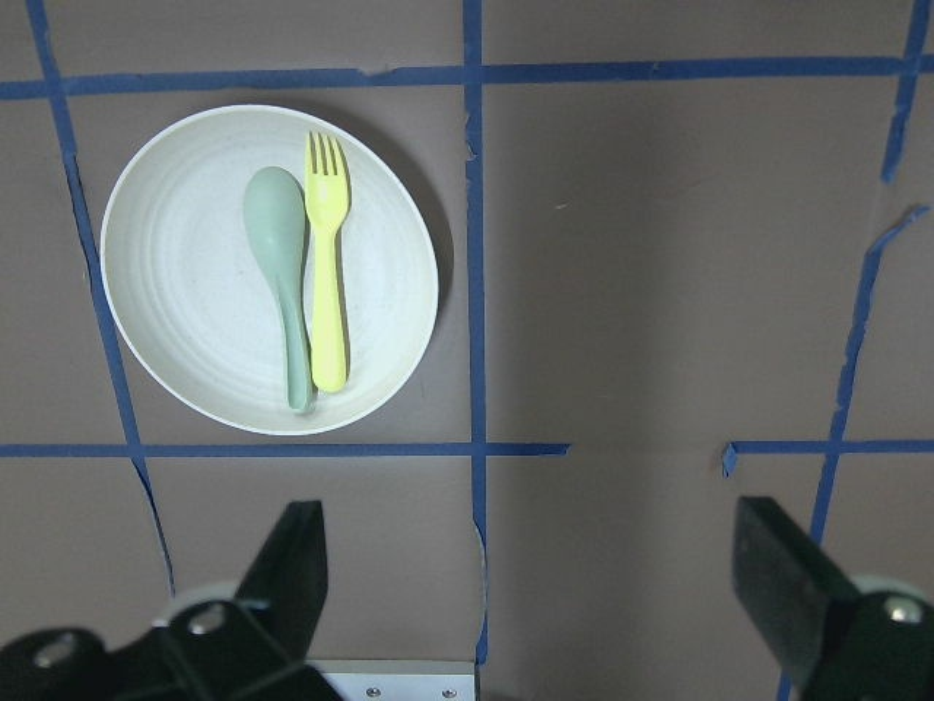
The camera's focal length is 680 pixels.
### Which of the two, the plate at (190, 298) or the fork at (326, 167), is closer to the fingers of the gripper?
The fork.

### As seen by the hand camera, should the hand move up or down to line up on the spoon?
Up.

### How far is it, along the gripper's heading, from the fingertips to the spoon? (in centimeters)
25.1 centimetres.

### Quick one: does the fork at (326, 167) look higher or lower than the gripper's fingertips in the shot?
Higher.

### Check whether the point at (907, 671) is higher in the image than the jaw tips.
No.

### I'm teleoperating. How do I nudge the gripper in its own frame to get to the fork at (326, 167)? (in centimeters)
Left by 10.4 centimetres, up by 9.2 centimetres, forward by 25.0 centimetres.

